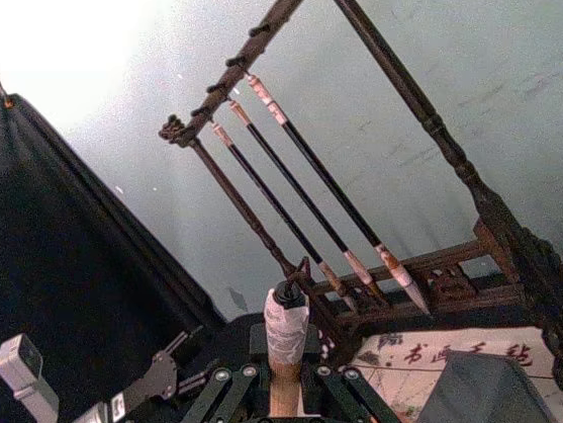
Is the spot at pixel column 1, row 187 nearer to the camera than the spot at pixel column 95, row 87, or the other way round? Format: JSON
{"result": "spot at pixel column 95, row 87"}
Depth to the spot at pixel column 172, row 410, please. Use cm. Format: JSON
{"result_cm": 46.9}
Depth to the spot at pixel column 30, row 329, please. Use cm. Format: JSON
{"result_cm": 88.6}
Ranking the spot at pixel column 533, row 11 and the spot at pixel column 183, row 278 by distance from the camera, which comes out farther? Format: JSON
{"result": "spot at pixel column 183, row 278"}
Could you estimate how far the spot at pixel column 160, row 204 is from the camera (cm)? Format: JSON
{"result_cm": 92.7}
